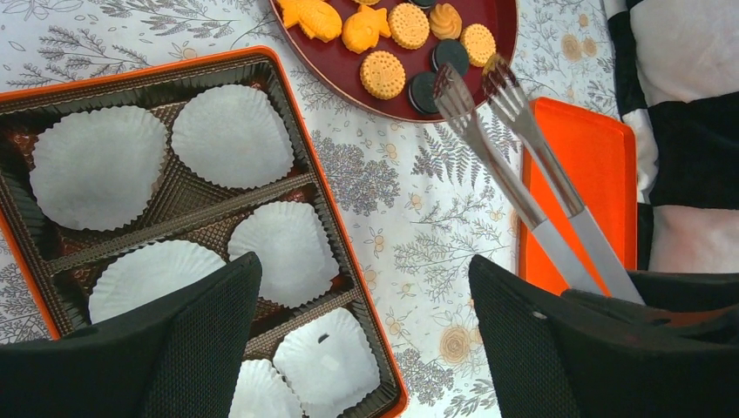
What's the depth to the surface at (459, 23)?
0.422 metres
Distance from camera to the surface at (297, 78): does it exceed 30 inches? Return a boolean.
false
